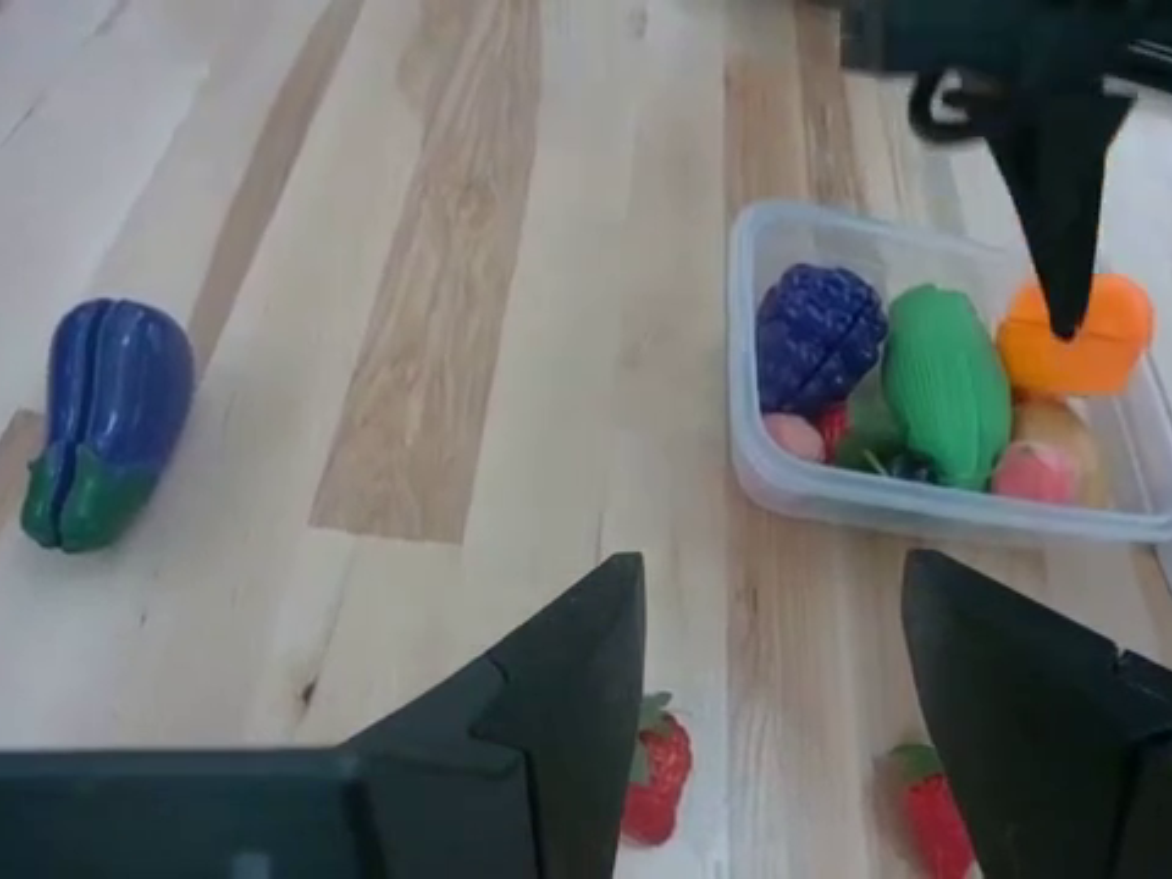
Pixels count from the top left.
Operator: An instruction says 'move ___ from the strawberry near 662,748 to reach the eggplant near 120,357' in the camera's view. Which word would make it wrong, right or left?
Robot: right
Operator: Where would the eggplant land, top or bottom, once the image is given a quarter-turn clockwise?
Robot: top
